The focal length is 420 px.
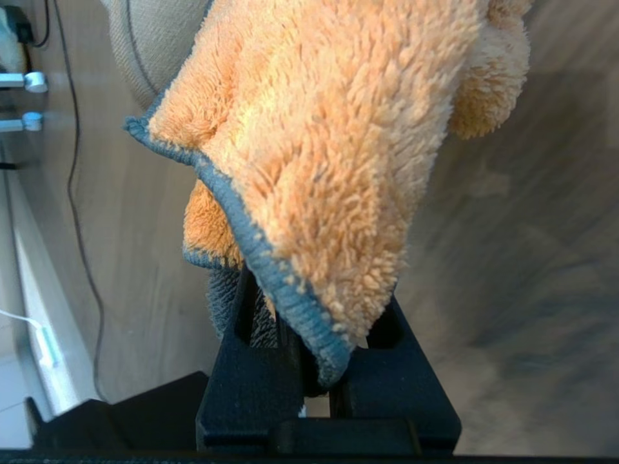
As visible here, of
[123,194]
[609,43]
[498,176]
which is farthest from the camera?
[123,194]

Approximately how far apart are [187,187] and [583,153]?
0.401 m

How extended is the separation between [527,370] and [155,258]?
0.520m

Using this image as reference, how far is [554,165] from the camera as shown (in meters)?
0.211

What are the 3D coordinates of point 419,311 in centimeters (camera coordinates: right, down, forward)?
(7.4, 5.5, 29.1)

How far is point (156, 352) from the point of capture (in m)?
0.706

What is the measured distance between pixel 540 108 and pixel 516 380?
15.7cm

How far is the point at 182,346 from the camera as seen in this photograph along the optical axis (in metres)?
0.611

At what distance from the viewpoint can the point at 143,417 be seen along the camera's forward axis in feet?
1.256

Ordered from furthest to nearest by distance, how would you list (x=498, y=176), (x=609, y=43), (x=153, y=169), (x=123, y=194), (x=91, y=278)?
(x=91, y=278) → (x=123, y=194) → (x=153, y=169) → (x=498, y=176) → (x=609, y=43)

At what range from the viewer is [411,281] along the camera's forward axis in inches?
11.36

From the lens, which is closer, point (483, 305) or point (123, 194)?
point (483, 305)

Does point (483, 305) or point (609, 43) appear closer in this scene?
point (609, 43)

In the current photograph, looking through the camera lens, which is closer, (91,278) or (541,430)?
(541,430)

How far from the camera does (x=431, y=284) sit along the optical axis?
279 mm

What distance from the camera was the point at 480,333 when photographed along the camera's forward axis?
0.879 feet

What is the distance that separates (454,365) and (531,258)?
9.5 centimetres

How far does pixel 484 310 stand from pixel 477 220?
58 millimetres

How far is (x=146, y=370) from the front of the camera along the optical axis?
30.55 inches

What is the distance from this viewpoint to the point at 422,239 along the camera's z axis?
275mm

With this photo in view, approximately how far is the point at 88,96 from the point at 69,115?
12.9 cm

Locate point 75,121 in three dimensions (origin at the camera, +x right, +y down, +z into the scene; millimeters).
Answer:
(-487, -229, 814)

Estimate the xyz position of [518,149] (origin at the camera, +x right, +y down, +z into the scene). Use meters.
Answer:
(0.106, -0.042, 0.221)
